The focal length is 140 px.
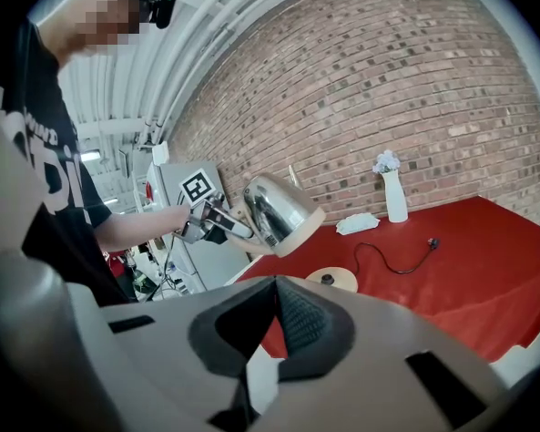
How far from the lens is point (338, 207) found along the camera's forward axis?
763 mm

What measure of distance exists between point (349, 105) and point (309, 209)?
716 millimetres

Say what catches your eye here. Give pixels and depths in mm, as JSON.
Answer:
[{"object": "folded white cloth", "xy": [356, 221], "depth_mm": 614}, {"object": "white vase", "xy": [392, 193], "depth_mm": 495}]

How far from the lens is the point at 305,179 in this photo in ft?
2.72

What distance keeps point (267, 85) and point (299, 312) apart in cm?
117.9

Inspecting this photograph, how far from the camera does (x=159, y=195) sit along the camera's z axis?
0.80 meters

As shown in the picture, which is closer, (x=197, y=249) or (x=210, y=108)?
(x=197, y=249)

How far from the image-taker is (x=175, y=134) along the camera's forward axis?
170.5 centimetres

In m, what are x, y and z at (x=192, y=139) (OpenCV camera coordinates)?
(-0.968, -0.929, 1.440)

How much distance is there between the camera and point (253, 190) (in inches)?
11.70

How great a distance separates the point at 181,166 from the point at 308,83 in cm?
107.1

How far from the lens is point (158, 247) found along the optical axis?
223.9 cm

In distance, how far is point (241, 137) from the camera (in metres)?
1.01

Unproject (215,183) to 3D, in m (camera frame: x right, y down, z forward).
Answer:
(-0.497, -0.290, 1.183)

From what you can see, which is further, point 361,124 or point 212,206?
point 361,124

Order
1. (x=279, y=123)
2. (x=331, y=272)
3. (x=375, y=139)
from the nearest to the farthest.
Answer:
(x=331, y=272) → (x=375, y=139) → (x=279, y=123)

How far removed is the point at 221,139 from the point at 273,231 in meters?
1.24

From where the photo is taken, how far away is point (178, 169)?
92.3 centimetres
